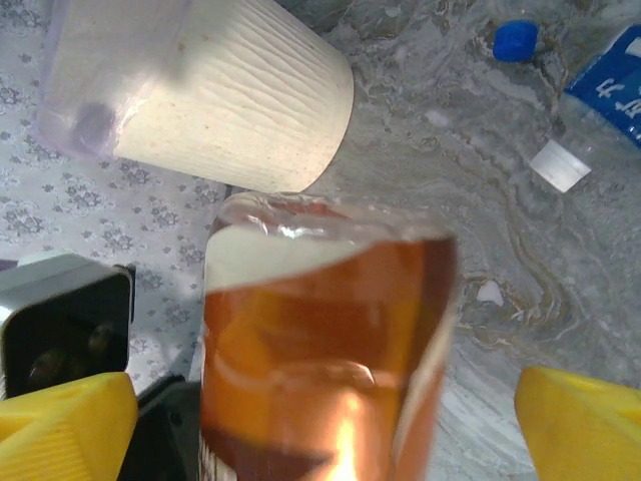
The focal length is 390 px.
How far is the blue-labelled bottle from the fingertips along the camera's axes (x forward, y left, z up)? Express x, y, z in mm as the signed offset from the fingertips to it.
117, -156, 122
